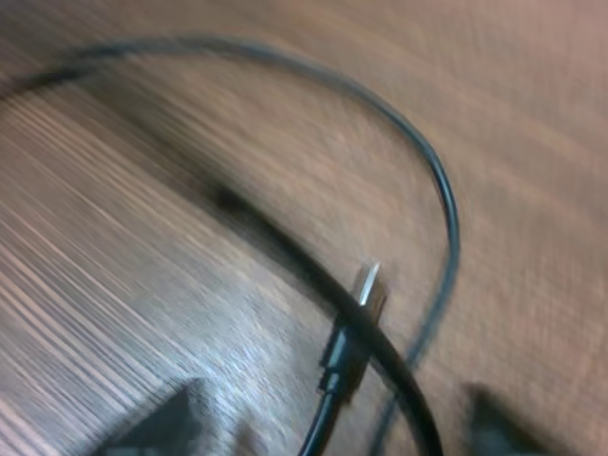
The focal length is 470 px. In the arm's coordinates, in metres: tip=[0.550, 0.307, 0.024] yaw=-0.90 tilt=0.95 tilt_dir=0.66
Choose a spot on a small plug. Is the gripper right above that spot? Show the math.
Small plug: at (344, 360)
Where the gripper would land: (332, 424)
Error right in the picture ≈ 0.003 m
Error up in the picture ≈ 0.017 m
Picture right, in the arm's axes = (cos(yaw), sin(yaw)) = (cos(-0.90), sin(-0.90)) = (0.622, -0.783)
Picture up, in the arm's axes = (-sin(yaw), cos(yaw)) = (0.783, 0.622)
Move = error right × picture right + error up × picture up = 0.003 × (0.622, -0.783) + 0.017 × (0.783, 0.622) = (0.015, 0.008) m
Target = tip + move = (0.550, 0.307) + (0.015, 0.008) = (0.565, 0.315) m
Length of the move = √(0.015² + 0.008²) = 0.017 m
Lined up (within 0.02 m)? 0.017 < 0.02, so yes
